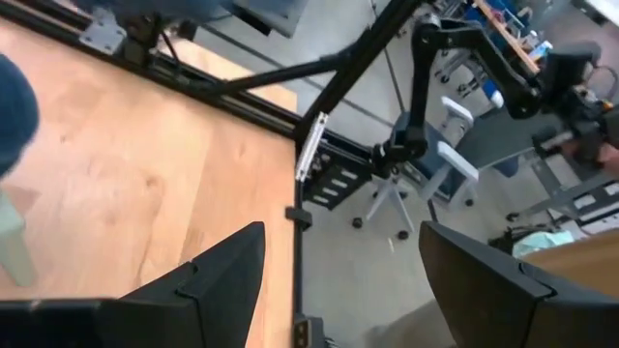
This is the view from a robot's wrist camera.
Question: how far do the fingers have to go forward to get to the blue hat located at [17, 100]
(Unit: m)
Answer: 0.192 metres

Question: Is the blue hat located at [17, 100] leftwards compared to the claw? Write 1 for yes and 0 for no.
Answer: 1

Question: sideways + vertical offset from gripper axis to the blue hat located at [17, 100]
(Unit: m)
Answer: left: 0.279 metres, then up: 0.025 metres

